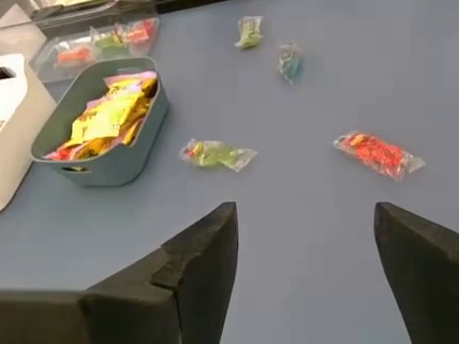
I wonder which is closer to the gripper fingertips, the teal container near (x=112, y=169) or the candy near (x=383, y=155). the candy
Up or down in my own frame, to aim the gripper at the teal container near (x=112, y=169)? down
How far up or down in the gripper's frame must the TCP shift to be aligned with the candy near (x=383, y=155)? 0.047 m down
